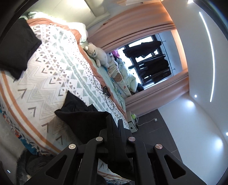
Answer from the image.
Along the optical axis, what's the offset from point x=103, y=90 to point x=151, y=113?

1234 mm behind.

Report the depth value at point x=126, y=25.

About 1229 mm.

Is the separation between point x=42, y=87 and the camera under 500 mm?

Yes

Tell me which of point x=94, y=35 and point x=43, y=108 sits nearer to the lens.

The nearer one is point x=43, y=108.

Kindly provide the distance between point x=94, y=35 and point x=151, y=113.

Best guess: 2370 mm.

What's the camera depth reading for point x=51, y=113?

That's 301 mm.

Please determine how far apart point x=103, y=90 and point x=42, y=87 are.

It comes to 795 mm.

